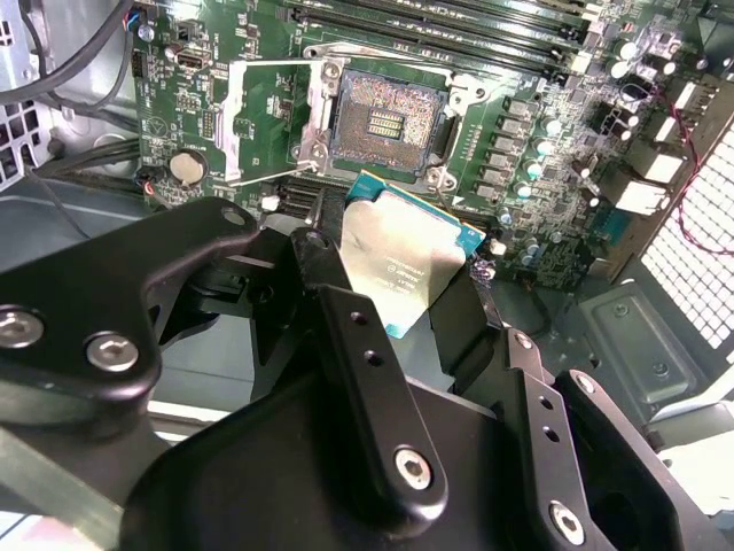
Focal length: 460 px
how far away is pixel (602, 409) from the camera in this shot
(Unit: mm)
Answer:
The camera is 102mm from pixel (602, 409).
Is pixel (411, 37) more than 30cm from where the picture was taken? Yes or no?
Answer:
no
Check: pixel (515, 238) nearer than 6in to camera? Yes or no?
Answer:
no
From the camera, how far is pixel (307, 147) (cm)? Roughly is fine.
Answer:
I'd say 27cm.
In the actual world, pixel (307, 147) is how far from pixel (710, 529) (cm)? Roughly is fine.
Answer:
About 24cm apart.
